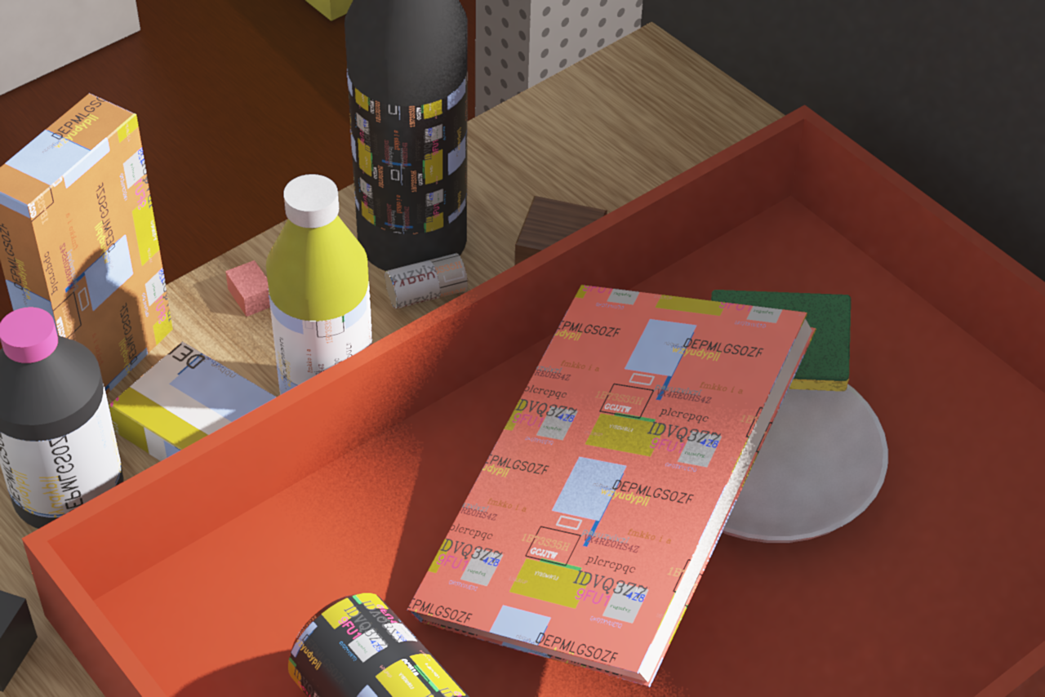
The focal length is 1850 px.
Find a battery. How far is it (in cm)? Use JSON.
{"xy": [426, 281], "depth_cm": 122.5}
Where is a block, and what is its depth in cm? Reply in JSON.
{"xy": [249, 287], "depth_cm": 122.5}
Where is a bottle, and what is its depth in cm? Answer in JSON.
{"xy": [52, 420], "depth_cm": 103.6}
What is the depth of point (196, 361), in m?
1.17
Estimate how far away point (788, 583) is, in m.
1.09
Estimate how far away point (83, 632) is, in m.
1.00
